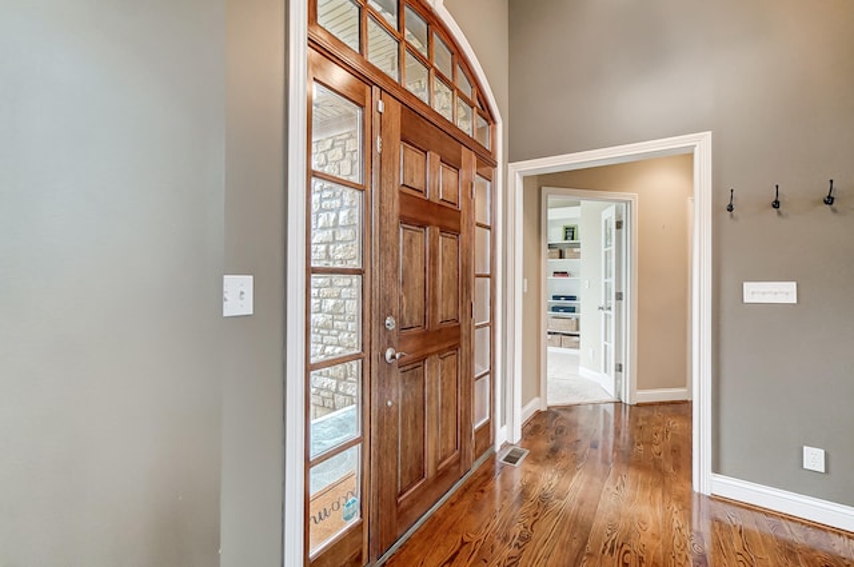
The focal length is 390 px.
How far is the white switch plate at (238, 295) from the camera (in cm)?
116.6
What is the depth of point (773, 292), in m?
2.225
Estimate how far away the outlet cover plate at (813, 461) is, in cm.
212.1
